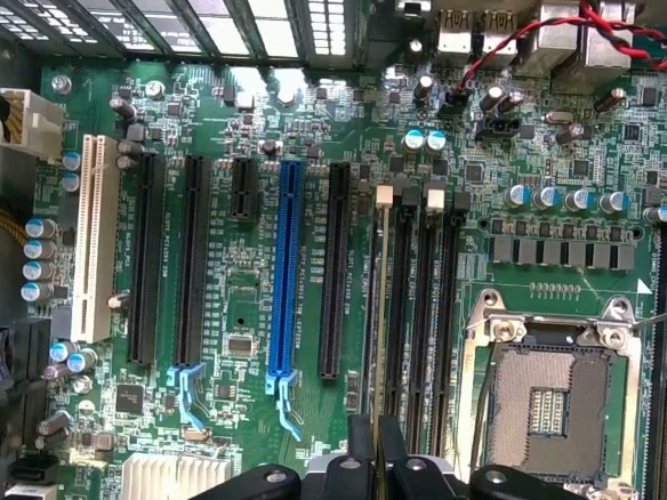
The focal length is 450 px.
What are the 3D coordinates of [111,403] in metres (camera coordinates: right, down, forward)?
(-0.099, 0.068, 0.198)

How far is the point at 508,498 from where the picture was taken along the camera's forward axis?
0.277ft

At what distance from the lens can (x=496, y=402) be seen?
0.19 m

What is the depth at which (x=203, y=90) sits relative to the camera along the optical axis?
20.0 cm

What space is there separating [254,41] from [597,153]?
0.15 m

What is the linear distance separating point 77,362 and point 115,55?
0.14 meters

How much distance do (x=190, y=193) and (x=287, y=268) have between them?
53mm

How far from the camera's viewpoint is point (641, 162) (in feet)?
0.63

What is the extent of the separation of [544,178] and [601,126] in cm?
3.4

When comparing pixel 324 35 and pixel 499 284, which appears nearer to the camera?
pixel 324 35

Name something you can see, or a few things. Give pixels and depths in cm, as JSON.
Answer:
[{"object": "case vents", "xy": [328, 13], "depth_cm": 15.4}]

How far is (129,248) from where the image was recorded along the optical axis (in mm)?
199

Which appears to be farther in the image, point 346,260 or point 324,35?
point 346,260

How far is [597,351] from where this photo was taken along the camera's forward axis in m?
0.19

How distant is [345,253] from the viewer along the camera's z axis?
194 millimetres

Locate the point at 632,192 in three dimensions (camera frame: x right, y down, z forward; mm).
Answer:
(130, -25, 193)

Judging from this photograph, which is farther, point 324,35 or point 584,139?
point 584,139

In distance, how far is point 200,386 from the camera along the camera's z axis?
197 millimetres
